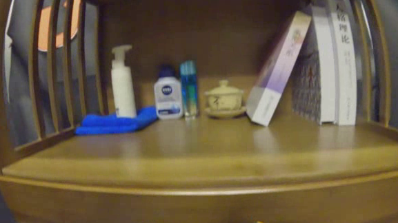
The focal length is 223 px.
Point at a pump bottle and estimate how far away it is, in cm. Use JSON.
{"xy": [122, 82], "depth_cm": 43.5}
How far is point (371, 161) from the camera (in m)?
0.179
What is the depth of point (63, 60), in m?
0.345
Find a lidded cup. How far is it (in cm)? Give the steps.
Pixel: (225, 98)
Endpoints: (205, 99), (243, 99)
Size in the image = 243 - 205 = 38 px
Physical size ~ 7.5 cm
Distance = focal length * physical size / size in the image = 223 * 7.5 / 38 = 44.0 cm
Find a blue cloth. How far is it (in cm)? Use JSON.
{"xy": [114, 122], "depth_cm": 38.6}
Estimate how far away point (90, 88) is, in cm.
46.8
